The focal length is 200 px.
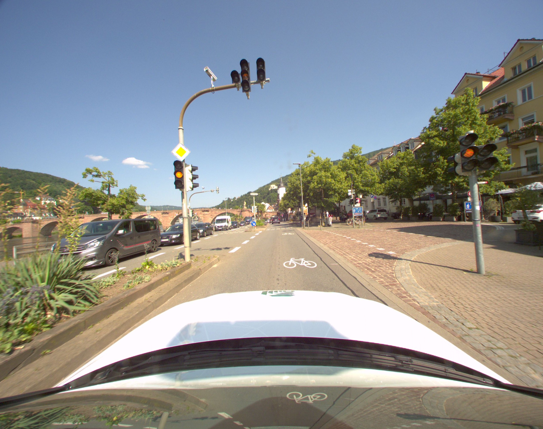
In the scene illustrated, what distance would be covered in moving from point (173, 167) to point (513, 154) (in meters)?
33.1

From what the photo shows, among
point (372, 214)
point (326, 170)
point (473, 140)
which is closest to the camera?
point (473, 140)

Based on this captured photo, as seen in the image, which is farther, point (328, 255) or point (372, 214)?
point (372, 214)

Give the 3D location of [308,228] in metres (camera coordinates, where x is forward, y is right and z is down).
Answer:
(20.79, 3.39, 1.58)

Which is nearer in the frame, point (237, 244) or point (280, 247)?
point (280, 247)

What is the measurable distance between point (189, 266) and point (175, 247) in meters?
9.85

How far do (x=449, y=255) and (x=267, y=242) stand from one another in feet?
27.4

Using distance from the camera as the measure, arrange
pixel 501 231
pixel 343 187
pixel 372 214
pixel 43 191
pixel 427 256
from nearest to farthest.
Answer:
pixel 43 191 < pixel 427 256 < pixel 501 231 < pixel 343 187 < pixel 372 214

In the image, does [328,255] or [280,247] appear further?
[280,247]

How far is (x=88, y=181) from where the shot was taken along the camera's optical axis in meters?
14.7

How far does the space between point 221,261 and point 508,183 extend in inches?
1264

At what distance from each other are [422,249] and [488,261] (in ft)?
6.31

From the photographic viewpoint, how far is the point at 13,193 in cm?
275

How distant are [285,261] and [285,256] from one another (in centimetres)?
112

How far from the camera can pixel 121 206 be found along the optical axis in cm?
1698

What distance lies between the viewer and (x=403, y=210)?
28.3 metres

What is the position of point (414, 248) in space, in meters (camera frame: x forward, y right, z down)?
(7.91, 5.43, 1.34)

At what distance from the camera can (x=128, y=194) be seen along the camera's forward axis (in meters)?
17.7

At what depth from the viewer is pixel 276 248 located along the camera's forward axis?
30.7ft

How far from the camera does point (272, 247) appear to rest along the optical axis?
32.5 ft

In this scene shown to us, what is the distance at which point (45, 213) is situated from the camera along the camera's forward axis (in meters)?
2.98

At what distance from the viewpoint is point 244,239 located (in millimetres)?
14154

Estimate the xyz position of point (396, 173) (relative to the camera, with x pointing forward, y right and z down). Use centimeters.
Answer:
(3112, 1854, -599)
